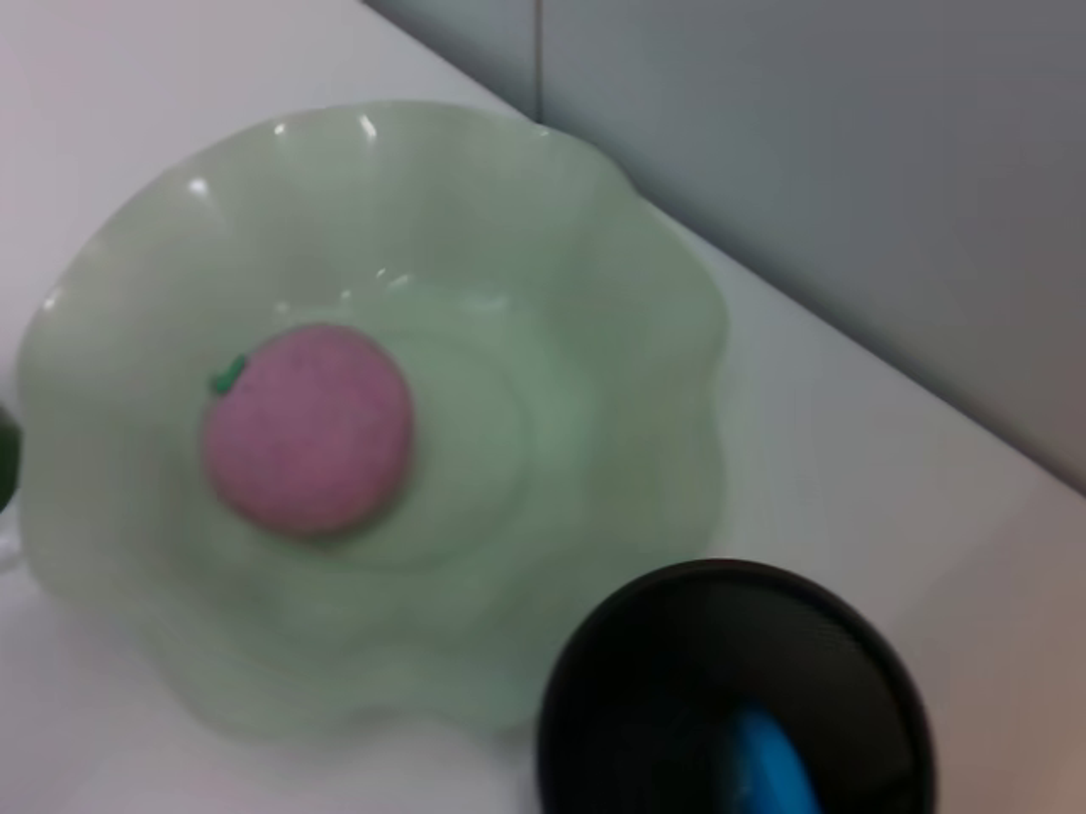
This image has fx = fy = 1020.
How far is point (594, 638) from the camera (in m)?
0.226
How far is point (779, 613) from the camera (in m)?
0.237
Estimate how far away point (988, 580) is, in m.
0.339
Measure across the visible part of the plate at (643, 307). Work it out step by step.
Real span ≈ 20.5 cm
Opposite edges: (23, 422), (715, 412)
Span in pixels = √((715 - 23)² + (422 - 412)²) = 692 px
